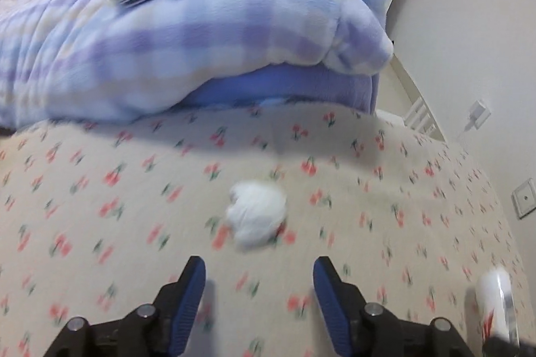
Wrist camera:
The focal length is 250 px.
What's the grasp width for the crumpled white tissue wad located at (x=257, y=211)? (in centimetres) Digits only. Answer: 3.8
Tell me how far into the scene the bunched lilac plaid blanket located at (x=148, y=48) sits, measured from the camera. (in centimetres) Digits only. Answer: 12.8
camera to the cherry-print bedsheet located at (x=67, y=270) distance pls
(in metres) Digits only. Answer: 0.120
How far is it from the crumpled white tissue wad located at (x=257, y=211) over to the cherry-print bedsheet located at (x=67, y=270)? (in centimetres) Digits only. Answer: 13.1
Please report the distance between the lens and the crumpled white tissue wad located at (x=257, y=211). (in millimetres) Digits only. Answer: 147
